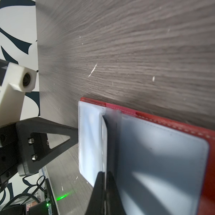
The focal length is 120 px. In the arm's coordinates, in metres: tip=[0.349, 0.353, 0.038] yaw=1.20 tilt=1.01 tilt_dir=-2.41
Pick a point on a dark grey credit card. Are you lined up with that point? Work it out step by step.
Dark grey credit card: at (110, 145)
Going straight down, the gripper lands at: (123, 171)
Gap right in the picture ≈ -0.015 m
Gap up in the picture ≈ 0.017 m
Picture right, in the arm's axes = (cos(yaw), sin(yaw)) = (cos(1.20), sin(1.20)) = (0.362, 0.932)
Picture up, in the arm's axes = (-sin(yaw), cos(yaw)) = (-0.932, 0.362)
Move = gap right × picture right + gap up × picture up = -0.015 × (0.362, 0.932) + 0.017 × (-0.932, 0.362) = (-0.021, -0.008) m
Goal = tip + move = (0.349, 0.353) + (-0.021, -0.008) = (0.328, 0.345) m
Length of the move = √((-0.021)² + (-0.008)²) = 0.022 m
Lined up (within 0.02 m)? 0.022 ≥ 0.02, so no
